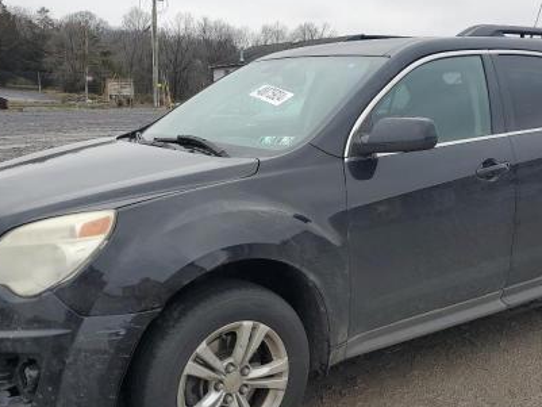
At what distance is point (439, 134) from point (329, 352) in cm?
128

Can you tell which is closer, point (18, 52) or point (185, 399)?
point (185, 399)

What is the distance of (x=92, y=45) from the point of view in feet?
240

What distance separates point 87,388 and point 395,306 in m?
1.56

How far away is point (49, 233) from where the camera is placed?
8.79 feet

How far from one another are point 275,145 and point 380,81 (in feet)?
2.07

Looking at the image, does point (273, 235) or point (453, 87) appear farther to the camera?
point (453, 87)

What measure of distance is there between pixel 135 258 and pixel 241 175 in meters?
0.63

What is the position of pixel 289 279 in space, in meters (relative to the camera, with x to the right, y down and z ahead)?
(0.08, 0.34, 3.15)

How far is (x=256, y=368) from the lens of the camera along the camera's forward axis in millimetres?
3014

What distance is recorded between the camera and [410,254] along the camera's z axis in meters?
3.47

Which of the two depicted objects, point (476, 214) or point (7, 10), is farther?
point (7, 10)

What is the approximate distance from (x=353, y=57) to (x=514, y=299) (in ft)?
5.42

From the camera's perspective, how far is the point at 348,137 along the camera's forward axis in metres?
3.35

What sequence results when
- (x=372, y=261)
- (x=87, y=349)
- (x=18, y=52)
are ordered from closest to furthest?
(x=87, y=349), (x=372, y=261), (x=18, y=52)

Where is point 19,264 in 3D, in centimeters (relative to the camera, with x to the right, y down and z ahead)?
(-93, 23, 265)

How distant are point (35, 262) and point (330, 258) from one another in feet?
4.11

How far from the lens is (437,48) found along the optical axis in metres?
3.83

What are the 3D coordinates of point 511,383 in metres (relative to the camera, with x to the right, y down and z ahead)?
(1.32, 0.98, 3.83)

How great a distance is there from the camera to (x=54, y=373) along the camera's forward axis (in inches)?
102

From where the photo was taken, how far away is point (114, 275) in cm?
263

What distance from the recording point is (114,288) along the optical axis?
8.61 feet

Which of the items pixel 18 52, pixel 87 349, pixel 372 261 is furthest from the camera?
pixel 18 52
